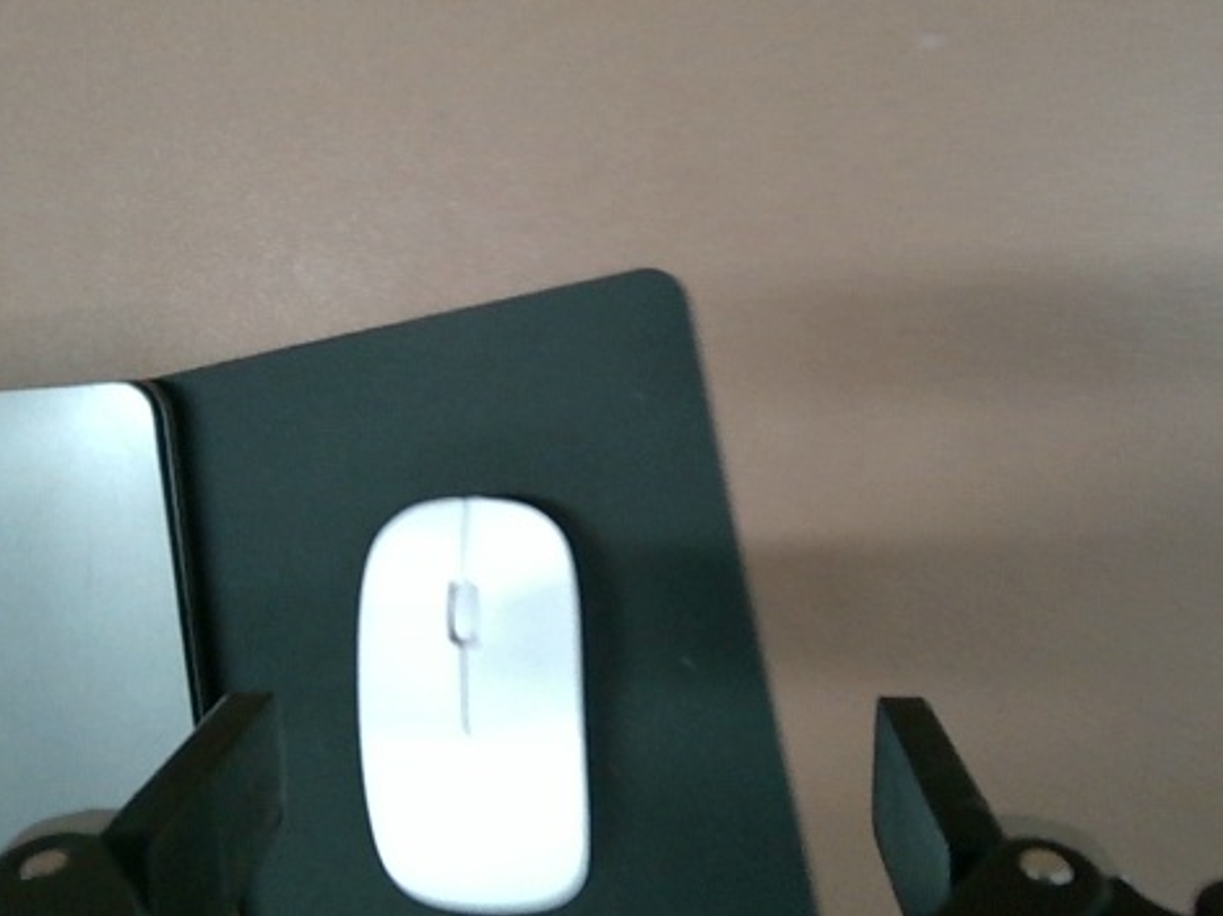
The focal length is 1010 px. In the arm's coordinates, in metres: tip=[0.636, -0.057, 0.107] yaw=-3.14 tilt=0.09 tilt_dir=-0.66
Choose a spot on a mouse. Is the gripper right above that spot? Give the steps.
Mouse: pixel (467, 631)
Spot straight below the gripper: (630, 586)
Error right in the image ≈ -0.041 m
Error up in the image ≈ -0.007 m
Image right, in the arm's axes = (cos(yaw), sin(yaw)) = (cos(-3.14), sin(-3.14)) = (-1.000, -0.002)
Image up, in the arm's axes = (-sin(yaw), cos(yaw)) = (0.002, -1.000)
Move = error right × image right + error up × image up = -0.041 × (-1.000, -0.002) + (-0.007) × (0.002, -1.000) = (0.041, 0.007) m
Target = tip + move = (0.636, -0.057) + (0.041, 0.007) = (0.677, -0.050) m
Length of the move = √(0.041² + 0.007²) = 0.042 m
Lined up (within 0.02 m)? 0.042 ≥ 0.02, so no
